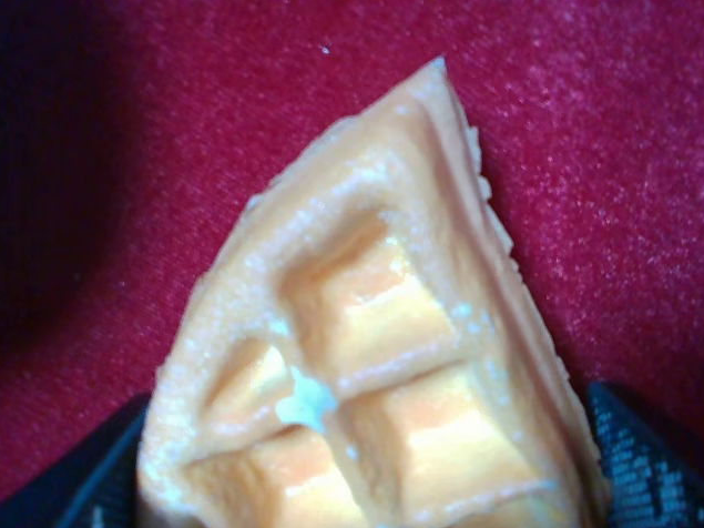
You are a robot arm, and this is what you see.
Camera-to-point at (373, 159) range?

Depth: 80 mm.

Camera-to-point at (187, 223) range?

Depth: 119 mm.

Camera-to-point at (394, 188) range?

Depth: 80 mm.

